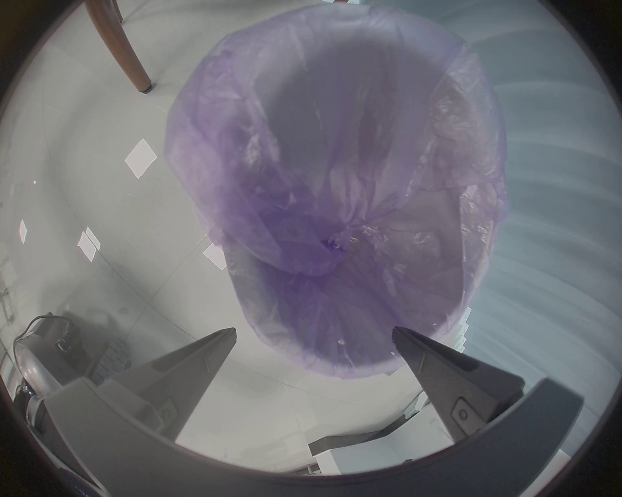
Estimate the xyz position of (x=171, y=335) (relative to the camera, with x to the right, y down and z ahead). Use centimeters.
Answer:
(-32.3, 20.0, 29.3)

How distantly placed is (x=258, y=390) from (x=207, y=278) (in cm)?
38.1

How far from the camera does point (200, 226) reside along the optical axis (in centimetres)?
28.7

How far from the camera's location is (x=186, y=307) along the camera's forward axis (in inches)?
11.53

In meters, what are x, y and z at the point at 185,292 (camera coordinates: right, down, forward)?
(-0.252, 0.087, 0.287)

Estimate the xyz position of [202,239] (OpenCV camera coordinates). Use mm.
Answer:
(-203, -19, 285)

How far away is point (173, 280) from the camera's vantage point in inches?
10.83

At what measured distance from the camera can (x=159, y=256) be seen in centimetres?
25.8

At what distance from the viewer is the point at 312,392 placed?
1.516 ft

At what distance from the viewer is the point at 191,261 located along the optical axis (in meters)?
0.280

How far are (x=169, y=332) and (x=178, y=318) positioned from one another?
55 millimetres

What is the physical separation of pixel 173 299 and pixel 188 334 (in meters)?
0.093

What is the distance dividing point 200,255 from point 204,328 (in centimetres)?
16.9

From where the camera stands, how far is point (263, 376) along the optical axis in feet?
1.270

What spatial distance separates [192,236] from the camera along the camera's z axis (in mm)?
277

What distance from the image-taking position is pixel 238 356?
0.352 m
